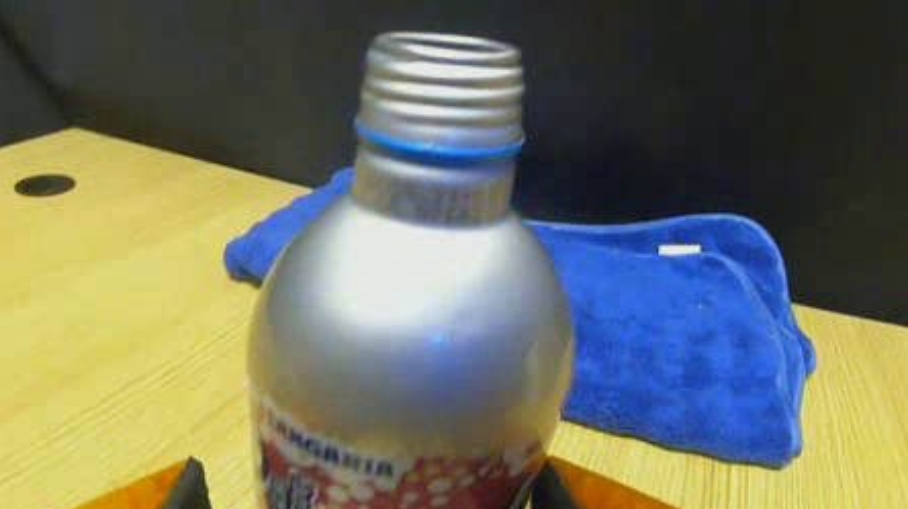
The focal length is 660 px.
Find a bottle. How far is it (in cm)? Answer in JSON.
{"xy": [407, 328], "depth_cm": 9.3}
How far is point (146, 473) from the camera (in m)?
0.230
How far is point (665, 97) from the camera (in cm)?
34.3
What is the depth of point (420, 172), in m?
0.095
